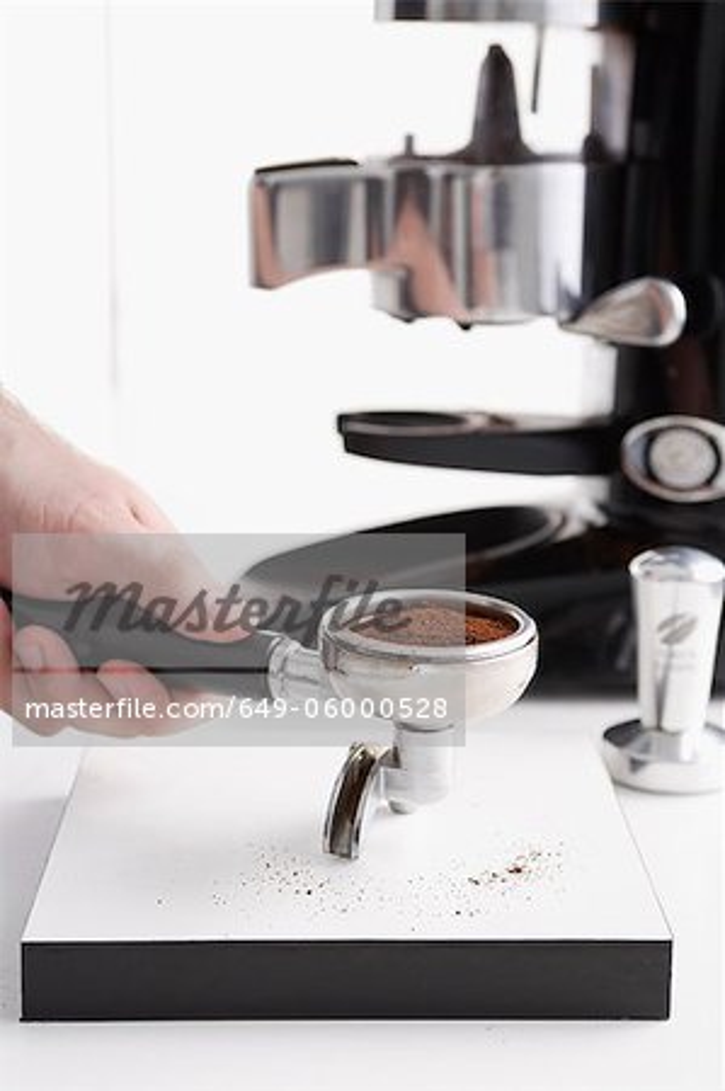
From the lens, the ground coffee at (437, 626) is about 94.6 centimetres away.
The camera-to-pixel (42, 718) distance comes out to 108.9 centimetres.
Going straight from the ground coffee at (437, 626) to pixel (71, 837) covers 14.2 centimetres.
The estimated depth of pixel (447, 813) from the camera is 97.2 centimetres.
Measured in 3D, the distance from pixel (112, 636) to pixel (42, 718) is 8.2 centimetres.
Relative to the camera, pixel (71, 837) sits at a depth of 95.3 centimetres.
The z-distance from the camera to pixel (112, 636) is 102.1 centimetres.
